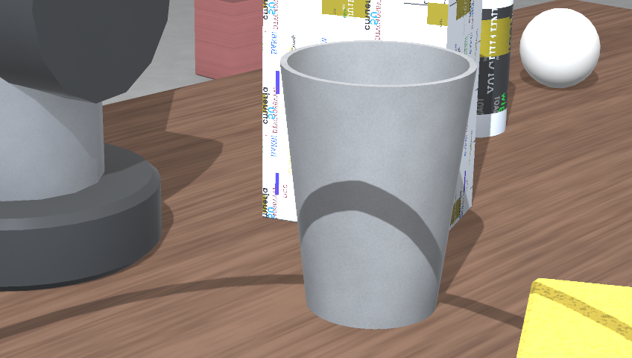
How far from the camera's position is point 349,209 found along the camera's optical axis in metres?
0.560

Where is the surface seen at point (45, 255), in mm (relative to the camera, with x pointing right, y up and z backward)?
(-121, -34, -609)

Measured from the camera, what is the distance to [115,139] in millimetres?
842

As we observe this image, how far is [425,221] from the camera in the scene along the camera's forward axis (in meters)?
0.568

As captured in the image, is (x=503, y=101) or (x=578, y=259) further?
(x=503, y=101)

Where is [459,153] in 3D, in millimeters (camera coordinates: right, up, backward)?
(61, 11, -572)

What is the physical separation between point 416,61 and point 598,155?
0.252 metres

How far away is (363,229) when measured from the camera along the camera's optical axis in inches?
22.14

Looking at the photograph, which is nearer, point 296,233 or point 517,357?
point 517,357

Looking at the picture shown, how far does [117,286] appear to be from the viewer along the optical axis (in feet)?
2.040

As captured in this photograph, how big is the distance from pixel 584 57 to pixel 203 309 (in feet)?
1.460

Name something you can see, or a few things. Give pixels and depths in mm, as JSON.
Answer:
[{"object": "ball", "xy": [560, 48], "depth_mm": 943}]

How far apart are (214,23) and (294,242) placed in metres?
2.747

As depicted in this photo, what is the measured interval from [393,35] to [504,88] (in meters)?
0.218

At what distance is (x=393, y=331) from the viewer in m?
0.580

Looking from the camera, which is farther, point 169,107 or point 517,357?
point 169,107

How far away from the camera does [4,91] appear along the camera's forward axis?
0.610 m

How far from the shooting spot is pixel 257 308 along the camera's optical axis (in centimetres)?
60.1
